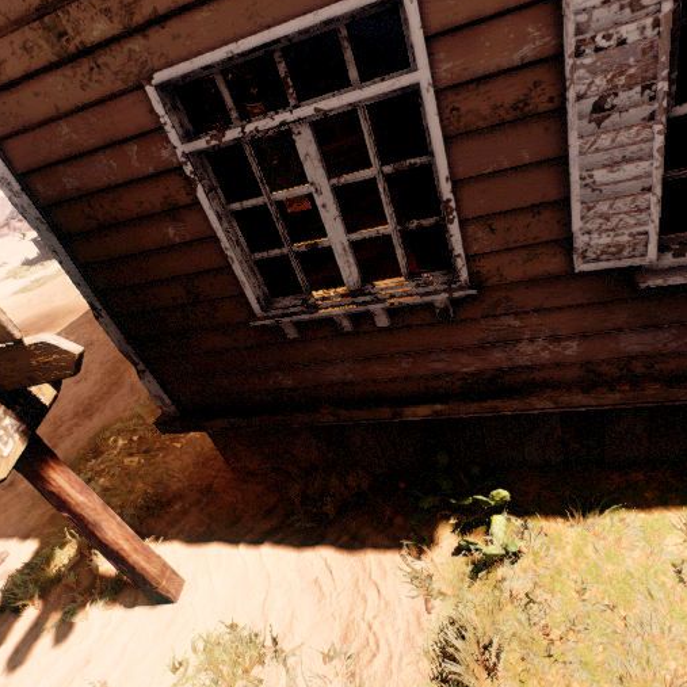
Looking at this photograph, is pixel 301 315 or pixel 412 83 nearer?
pixel 412 83

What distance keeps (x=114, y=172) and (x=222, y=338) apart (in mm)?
1252

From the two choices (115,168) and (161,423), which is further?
(161,423)

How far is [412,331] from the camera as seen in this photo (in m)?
2.79

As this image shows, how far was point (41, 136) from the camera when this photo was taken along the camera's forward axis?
2561mm

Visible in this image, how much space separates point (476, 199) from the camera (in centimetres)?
218

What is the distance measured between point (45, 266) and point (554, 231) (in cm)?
1860

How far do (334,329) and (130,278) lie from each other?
1461 mm

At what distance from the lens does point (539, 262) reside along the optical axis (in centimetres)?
230

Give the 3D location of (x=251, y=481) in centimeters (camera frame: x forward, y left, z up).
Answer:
(432, 87, -132)

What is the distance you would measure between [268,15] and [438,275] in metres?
1.55

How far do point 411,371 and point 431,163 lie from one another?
4.59ft

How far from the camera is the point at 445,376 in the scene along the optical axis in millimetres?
2963

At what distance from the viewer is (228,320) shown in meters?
3.09

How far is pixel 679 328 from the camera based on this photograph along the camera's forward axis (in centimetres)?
235

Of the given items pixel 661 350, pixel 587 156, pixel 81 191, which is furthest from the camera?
pixel 81 191

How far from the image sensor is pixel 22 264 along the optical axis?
1831 cm

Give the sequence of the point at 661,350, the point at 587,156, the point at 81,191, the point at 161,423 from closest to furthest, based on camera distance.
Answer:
the point at 587,156 < the point at 661,350 < the point at 81,191 < the point at 161,423

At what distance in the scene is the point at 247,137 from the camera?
2303 mm

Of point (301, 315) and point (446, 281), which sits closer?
point (446, 281)

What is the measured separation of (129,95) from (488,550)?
11.1 ft

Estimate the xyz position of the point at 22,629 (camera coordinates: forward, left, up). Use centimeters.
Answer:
(388, 264, -235)

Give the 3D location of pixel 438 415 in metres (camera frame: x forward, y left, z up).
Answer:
(3.05, -0.68, -0.50)
